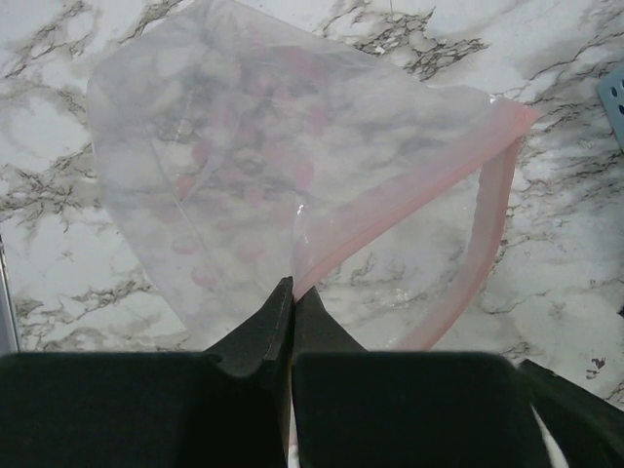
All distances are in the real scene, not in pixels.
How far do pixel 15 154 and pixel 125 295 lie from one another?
0.21 meters

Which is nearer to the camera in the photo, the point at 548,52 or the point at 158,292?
the point at 548,52

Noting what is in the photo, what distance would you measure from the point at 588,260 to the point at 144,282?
41.9cm

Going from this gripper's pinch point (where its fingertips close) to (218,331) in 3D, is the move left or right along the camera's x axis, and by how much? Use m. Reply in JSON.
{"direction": "left", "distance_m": 0.091}

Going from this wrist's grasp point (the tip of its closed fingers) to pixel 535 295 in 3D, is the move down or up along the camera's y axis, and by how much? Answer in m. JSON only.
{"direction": "down", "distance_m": 0.030}

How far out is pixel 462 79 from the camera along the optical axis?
33.1 cm

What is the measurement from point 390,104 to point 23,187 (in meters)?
0.42

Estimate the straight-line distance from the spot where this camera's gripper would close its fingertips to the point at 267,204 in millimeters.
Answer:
233

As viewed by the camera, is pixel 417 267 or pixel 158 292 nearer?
pixel 417 267

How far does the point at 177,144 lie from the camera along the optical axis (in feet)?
1.28

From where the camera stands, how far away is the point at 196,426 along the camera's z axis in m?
0.04

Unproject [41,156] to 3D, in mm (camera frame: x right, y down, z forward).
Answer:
(-308, -93, 425)

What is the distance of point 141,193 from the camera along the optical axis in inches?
15.78

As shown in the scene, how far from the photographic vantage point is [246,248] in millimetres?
378

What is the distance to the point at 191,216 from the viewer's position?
1.278ft

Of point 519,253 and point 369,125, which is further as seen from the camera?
point 369,125

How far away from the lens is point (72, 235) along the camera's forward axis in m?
0.42

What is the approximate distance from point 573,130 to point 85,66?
484mm

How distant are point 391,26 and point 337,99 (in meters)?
0.08

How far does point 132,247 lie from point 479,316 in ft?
1.15

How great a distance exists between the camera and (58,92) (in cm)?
41.8

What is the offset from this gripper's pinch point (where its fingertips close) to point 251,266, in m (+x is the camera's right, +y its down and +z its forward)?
(-0.057, 0.009, 0.229)

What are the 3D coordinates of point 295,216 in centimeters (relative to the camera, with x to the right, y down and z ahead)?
(-1.9, -2.1, 36.7)

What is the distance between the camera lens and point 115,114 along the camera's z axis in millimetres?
404

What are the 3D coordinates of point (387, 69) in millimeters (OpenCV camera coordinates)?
(66, -153, 345)
